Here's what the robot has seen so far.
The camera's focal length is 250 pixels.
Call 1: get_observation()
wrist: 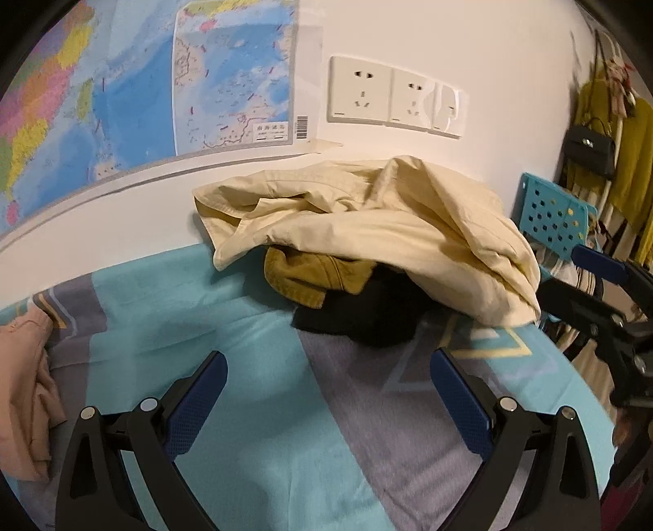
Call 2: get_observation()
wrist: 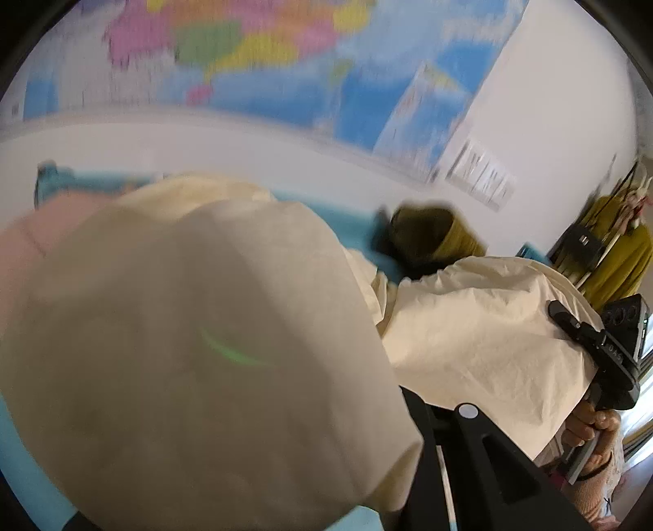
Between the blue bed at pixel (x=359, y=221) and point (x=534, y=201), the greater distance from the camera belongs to point (x=534, y=201).
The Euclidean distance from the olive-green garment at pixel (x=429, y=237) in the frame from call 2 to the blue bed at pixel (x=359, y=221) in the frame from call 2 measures 13.0 centimeters.
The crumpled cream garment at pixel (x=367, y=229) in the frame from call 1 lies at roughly 19.8 centimeters from the camera.
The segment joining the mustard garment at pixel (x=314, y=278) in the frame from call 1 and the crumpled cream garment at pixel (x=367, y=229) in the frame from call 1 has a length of 5.8 centimeters.
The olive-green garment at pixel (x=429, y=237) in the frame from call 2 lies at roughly 41.4 centimeters from the camera.
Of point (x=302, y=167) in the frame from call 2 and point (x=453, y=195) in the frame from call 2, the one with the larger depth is point (x=453, y=195) in the frame from call 2.
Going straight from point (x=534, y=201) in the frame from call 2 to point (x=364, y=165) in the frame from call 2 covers 61.5 centimeters.
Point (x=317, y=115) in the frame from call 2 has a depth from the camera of 30.4 centimeters.
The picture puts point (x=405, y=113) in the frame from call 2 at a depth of 32.4 centimeters.
